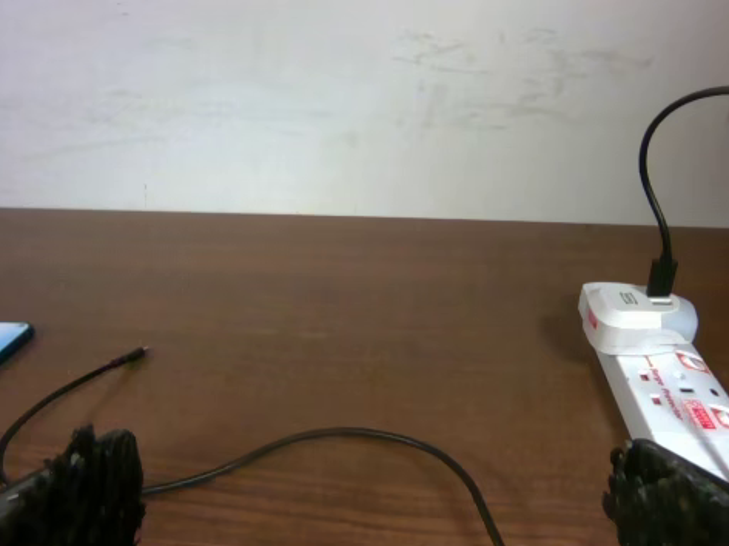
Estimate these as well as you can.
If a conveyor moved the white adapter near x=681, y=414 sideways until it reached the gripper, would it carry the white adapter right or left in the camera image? left
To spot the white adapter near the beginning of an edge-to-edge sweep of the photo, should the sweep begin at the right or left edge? right
